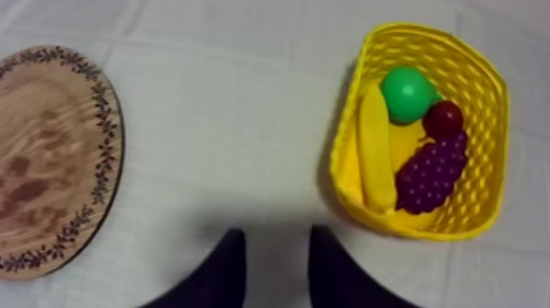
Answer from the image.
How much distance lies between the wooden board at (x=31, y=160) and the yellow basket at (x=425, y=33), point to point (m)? About 0.476 m.
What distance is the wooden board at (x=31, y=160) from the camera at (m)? About 0.385 m.
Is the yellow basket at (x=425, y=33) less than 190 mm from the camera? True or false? False.
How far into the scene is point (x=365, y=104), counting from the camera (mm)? About 384 mm.
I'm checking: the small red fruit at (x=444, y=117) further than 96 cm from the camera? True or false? False.
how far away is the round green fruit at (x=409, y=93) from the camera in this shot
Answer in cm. About 38.3 cm.
